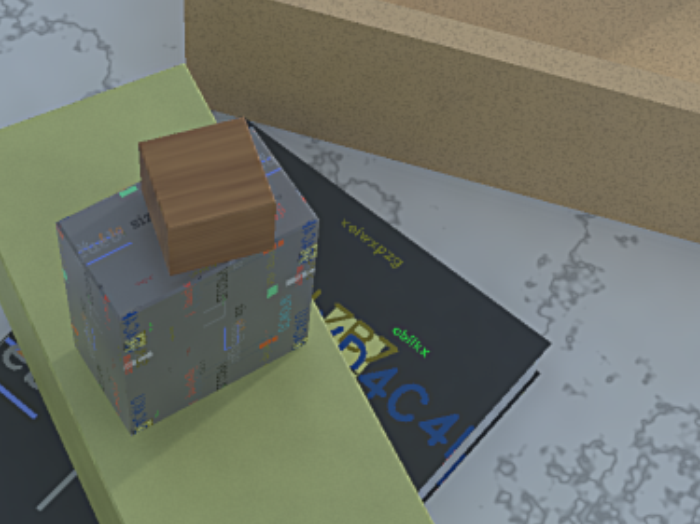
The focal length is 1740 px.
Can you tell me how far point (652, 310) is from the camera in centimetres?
64.2

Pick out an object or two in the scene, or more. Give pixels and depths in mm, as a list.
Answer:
- box (232, 485): 504 mm
- block (208, 196): 440 mm

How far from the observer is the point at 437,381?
1.950 feet

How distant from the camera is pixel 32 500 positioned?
562 millimetres

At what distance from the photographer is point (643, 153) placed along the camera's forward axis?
62.0cm

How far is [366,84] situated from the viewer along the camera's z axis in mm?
631

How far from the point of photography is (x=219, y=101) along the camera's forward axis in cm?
66.6

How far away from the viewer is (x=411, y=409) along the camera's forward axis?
0.588 m

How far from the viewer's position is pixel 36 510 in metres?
0.560
